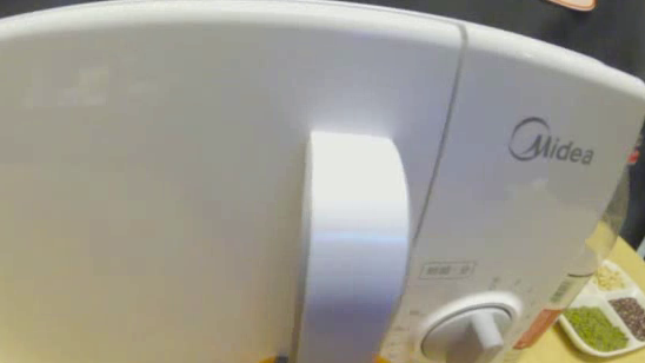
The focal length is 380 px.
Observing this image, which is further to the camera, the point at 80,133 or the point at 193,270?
the point at 193,270

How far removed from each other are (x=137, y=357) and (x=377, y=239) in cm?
13.7

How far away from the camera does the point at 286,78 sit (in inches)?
3.27

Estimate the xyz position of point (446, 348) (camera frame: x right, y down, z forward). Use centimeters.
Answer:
(5.0, 7.4, 12.9)

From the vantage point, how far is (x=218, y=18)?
0.247ft

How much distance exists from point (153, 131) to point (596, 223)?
0.147m

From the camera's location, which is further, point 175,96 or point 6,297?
point 6,297

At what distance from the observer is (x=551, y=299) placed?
20.5 centimetres

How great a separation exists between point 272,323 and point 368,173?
3.10 inches

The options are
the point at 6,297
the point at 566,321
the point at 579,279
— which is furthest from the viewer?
the point at 566,321

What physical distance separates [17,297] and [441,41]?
19.2cm

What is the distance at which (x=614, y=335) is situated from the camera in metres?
0.264

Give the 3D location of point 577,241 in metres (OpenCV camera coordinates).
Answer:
(0.094, 0.023, 0.113)

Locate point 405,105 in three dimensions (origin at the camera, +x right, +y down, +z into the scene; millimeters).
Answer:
(20, -21, 87)

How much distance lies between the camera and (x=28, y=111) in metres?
0.079

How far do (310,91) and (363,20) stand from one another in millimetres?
23

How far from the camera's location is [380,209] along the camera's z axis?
0.074m

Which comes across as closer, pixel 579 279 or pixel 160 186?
pixel 160 186

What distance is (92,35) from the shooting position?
0.073m

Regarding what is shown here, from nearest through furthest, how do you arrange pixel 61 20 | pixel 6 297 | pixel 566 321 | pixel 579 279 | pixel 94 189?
1. pixel 61 20
2. pixel 94 189
3. pixel 6 297
4. pixel 579 279
5. pixel 566 321

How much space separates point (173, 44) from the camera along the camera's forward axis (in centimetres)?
7.7

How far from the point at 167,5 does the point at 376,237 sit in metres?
0.076

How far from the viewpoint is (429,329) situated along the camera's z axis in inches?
4.97
